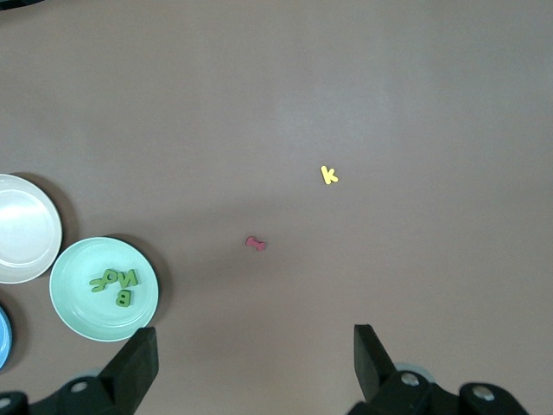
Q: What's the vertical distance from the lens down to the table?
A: ~23.6 in.
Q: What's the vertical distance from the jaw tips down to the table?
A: ~17.6 in.
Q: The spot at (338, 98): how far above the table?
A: ~0.0 in.
